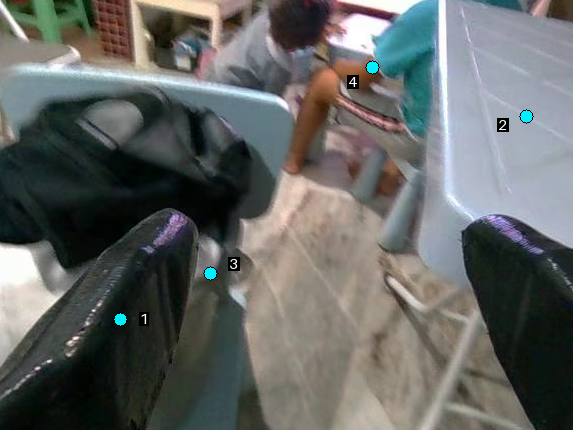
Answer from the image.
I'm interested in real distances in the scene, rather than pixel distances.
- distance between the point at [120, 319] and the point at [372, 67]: 115 centimeters
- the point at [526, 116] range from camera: 33 centimeters
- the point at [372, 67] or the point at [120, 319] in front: the point at [120, 319]
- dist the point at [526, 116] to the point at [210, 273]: 30 centimeters
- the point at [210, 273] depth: 36 centimeters
